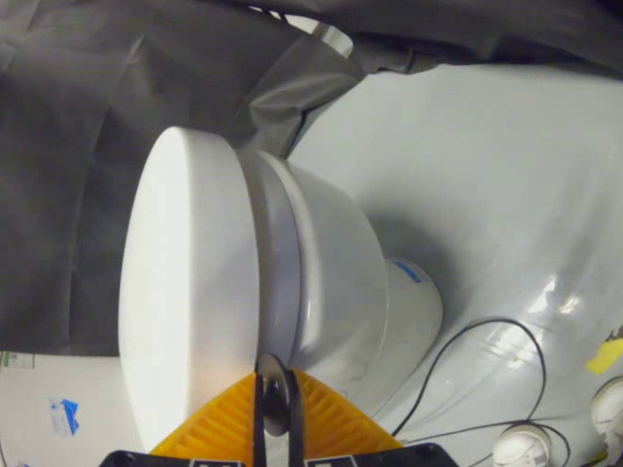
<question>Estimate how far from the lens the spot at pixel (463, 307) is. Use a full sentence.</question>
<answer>The distance from the camera to the spot at pixel (463, 307) comes out to 15.0 in.</answer>
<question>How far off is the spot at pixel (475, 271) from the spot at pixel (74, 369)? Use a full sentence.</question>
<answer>The spot at pixel (475, 271) lies at a distance from the spot at pixel (74, 369) of about 28.0 in.</answer>
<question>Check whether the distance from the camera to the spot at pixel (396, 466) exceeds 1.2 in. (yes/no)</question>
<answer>yes</answer>
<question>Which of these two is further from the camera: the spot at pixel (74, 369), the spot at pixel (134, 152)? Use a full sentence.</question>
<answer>Ranking the spot at pixel (74, 369) and the spot at pixel (134, 152) by depth, the farther comes out as the spot at pixel (134, 152).</answer>
